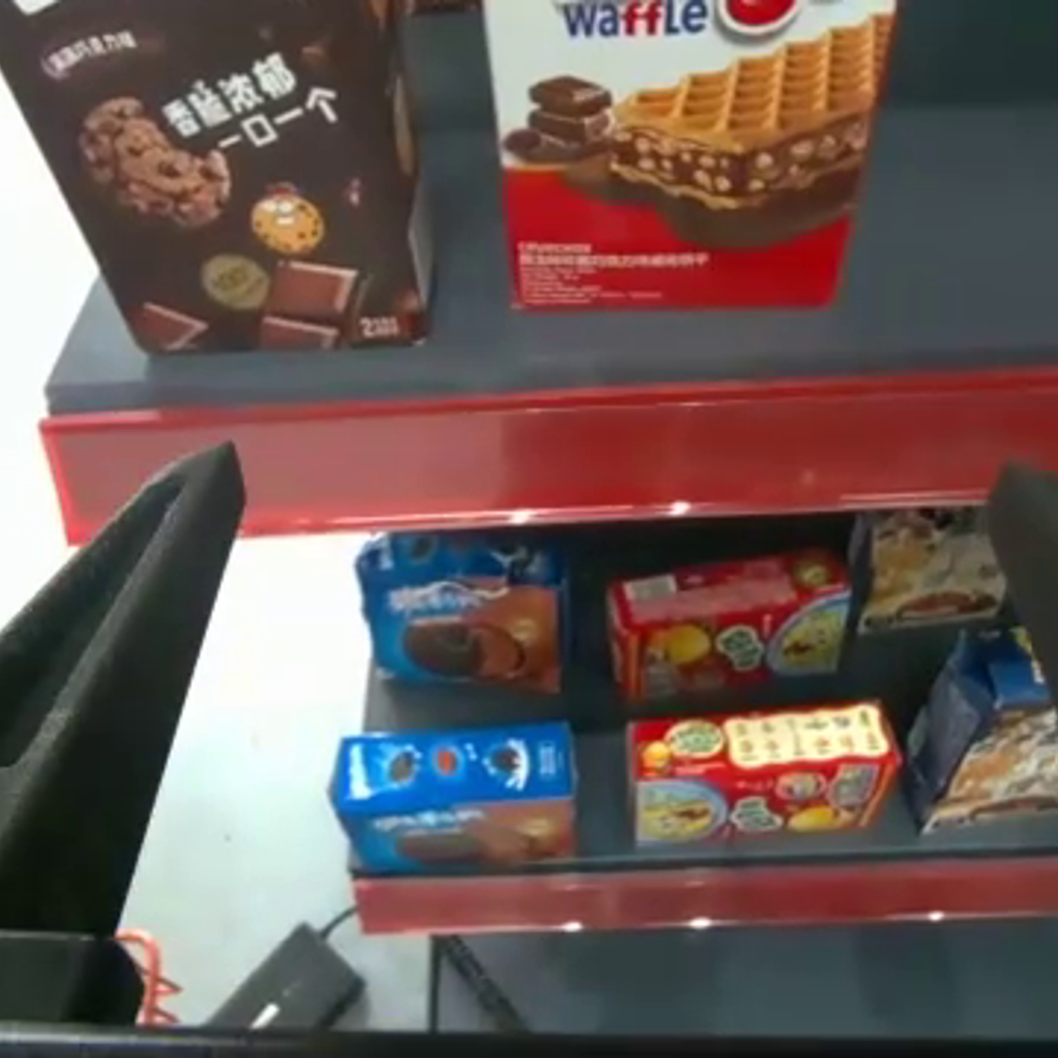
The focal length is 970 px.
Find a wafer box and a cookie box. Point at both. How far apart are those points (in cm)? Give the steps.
Wafer box: pixel (686, 104), depth ≈ 22.4 cm
Cookie box: pixel (456, 797), depth ≈ 51.1 cm
Offset across the image ≈ 24.9 cm
Depth offset = 51.1 − 22.4 = 28.7 cm
Distance = √(offset across the image² + depth offset²) = √(24.9² + 28.7²) = 38.0 cm
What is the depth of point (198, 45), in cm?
20.0
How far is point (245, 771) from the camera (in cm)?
107.1
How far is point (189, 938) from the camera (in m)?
0.968
